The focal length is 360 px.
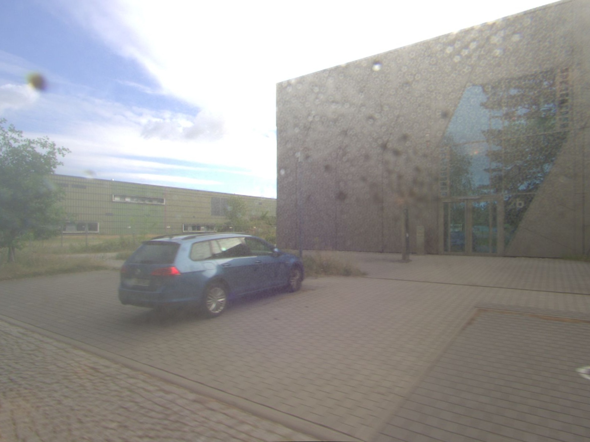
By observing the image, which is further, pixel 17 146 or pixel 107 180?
pixel 107 180

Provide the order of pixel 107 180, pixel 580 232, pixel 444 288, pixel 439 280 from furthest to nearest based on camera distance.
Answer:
pixel 107 180 → pixel 580 232 → pixel 439 280 → pixel 444 288

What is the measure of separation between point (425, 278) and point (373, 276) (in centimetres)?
154

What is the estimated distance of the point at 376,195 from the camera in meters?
18.5

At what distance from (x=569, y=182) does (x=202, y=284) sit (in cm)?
1459

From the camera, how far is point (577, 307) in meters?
6.49

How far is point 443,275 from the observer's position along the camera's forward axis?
1078 cm

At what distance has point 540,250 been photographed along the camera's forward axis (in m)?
14.2

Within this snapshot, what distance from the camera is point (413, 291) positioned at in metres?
8.34

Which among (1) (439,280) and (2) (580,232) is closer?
(1) (439,280)

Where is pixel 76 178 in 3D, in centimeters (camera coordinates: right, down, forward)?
(-3723, -690, 6401)

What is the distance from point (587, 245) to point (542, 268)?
3.63 meters

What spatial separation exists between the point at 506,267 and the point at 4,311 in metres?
13.7

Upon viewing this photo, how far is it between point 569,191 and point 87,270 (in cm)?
1893

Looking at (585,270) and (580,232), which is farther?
(580,232)

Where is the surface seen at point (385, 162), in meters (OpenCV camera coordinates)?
(4.63, -2.84, 18.27)

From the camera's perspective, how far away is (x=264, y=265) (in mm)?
7797

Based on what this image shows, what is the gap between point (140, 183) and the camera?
73276 millimetres

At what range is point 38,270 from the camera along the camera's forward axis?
13141 millimetres

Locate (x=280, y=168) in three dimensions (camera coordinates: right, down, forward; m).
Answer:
(-0.85, -3.11, 22.39)

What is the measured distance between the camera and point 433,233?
659 inches

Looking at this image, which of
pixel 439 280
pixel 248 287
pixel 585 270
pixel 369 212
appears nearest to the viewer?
pixel 248 287

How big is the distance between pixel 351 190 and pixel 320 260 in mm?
7956
